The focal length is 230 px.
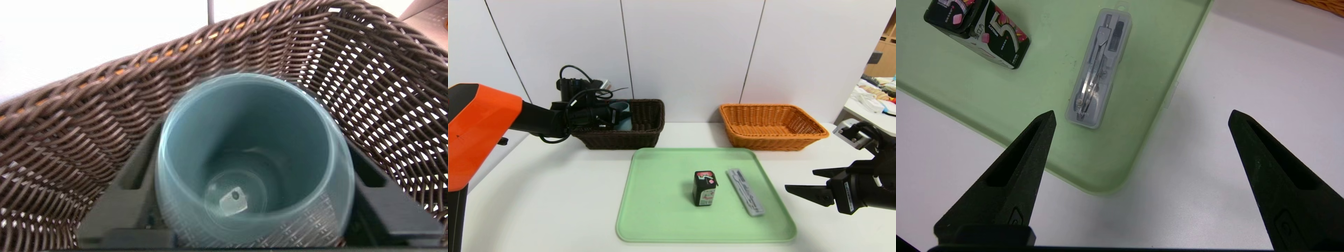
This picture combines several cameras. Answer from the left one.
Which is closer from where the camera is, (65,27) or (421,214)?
(421,214)

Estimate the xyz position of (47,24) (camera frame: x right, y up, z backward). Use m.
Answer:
(-0.075, 0.044, -0.095)

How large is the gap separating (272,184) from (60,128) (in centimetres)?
13.3

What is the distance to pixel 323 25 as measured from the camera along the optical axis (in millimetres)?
181

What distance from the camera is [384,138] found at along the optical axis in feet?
0.603

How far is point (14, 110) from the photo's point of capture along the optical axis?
0.106 meters

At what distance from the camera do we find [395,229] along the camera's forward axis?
6.8 cm

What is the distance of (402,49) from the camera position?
0.506 feet

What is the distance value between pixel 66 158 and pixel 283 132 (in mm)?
133

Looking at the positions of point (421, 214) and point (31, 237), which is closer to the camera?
point (421, 214)

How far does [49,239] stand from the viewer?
14.4cm

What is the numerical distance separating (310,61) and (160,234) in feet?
0.630

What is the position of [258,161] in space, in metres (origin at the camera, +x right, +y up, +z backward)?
(0.025, -0.025, -0.163)

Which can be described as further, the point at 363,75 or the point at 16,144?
the point at 363,75

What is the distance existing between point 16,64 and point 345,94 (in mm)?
222

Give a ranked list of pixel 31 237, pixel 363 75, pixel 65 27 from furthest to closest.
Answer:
pixel 363 75
pixel 31 237
pixel 65 27

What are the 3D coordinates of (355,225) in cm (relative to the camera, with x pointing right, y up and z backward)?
(4.9, -3.6, -8.3)

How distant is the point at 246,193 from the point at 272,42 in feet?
0.372

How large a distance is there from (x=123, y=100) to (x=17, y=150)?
5.8 cm

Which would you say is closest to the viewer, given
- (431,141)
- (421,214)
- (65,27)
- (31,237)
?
(421,214)

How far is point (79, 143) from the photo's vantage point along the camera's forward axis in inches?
5.30

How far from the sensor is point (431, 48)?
149 mm

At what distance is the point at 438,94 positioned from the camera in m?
0.147
